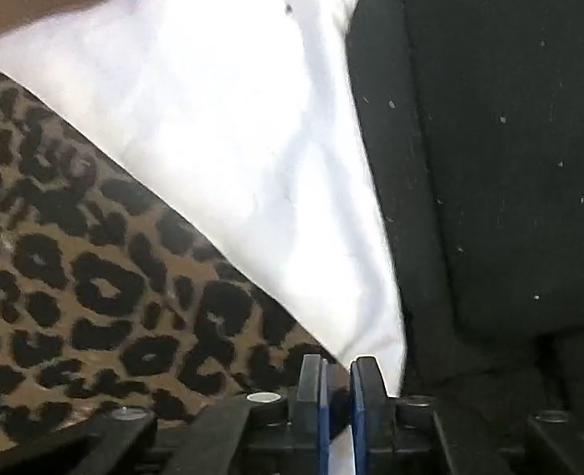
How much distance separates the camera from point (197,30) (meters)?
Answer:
0.299 m
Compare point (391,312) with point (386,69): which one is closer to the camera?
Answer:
Point (391,312)
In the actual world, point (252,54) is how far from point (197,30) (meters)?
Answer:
0.038 m
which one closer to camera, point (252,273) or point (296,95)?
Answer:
Point (252,273)
